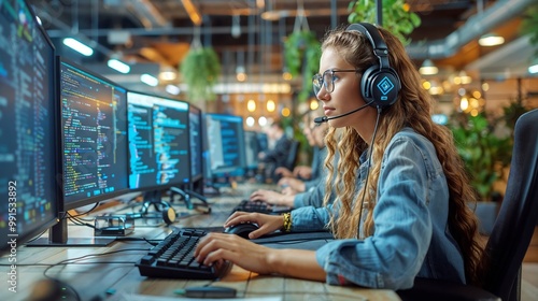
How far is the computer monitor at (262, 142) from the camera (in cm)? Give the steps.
Opposite edges: (261, 132), (263, 150)
Real size ~ 32.4 cm
Apparent size = sqrt((263 - 261)**2 + (150 - 132)**2) = 18 px
Focal length ~ 510 px
Distance = focal length * real size / apparent size = 510 * 32.4 / 18 = 918.0 cm
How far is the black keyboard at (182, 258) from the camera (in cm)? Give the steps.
Opposite edges: (138, 262), (232, 265)
Real size ~ 20.4 cm
Apparent size = sqrt((232 - 138)**2 + (265 - 262)**2) = 94 px
Distance = focal length * real size / apparent size = 510 * 20.4 / 94 = 110.7 cm
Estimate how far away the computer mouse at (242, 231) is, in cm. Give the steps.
Opposite edges: (225, 229), (257, 229)
Real size ~ 10.3 cm
Apparent size = 257 - 225 = 32 px
Distance = focal length * real size / apparent size = 510 * 10.3 / 32 = 164.2 cm
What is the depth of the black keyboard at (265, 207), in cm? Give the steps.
Opposite edges: (234, 207), (292, 208)
Real size ~ 26.5 cm
Apparent size = sqrt((292 - 234)**2 + (208 - 207)**2) = 58 px
Distance = focal length * real size / apparent size = 510 * 26.5 / 58 = 233.0 cm
